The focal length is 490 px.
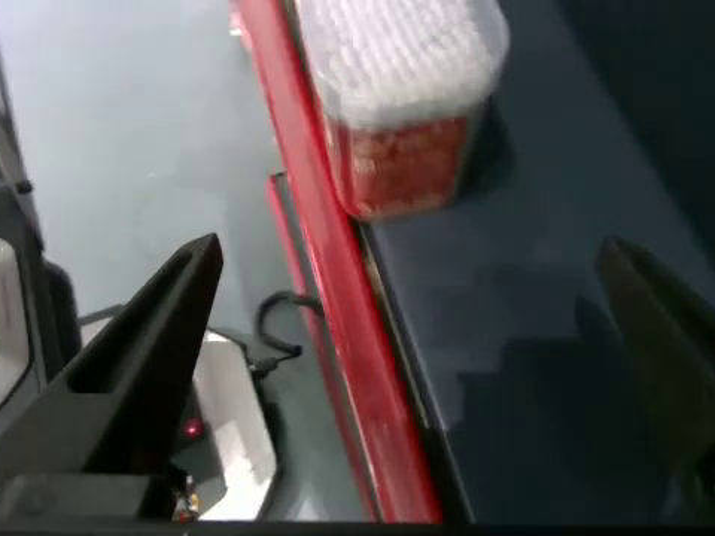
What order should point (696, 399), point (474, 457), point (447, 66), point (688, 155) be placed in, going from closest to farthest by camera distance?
point (696, 399)
point (447, 66)
point (474, 457)
point (688, 155)

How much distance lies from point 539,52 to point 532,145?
0.059m

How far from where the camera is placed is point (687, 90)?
0.788 ft

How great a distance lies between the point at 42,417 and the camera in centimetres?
7.4

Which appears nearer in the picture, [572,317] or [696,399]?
[696,399]

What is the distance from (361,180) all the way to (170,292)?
99mm

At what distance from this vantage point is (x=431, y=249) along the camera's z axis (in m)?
0.213

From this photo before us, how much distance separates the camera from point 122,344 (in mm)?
91

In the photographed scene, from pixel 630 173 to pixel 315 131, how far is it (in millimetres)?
150

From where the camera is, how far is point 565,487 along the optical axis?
6.94 inches

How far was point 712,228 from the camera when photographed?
0.212 meters

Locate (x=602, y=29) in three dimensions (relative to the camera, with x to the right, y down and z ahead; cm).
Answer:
(13.1, -12.8, 25.7)

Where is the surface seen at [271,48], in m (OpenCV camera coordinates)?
(-0.046, -0.119, 0.266)

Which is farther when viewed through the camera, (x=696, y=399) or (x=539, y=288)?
(x=539, y=288)

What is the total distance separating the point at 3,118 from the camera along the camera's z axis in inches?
15.66

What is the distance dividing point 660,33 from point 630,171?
0.092m

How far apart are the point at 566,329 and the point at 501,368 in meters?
0.032

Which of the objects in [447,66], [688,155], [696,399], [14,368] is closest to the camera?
[696,399]

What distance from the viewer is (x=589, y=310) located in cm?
20.0

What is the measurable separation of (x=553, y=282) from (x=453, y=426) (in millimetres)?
74

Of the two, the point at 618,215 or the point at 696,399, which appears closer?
the point at 696,399

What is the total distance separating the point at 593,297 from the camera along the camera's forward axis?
0.202m

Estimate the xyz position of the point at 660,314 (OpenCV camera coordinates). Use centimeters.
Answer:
(6.1, 0.9, 9.6)
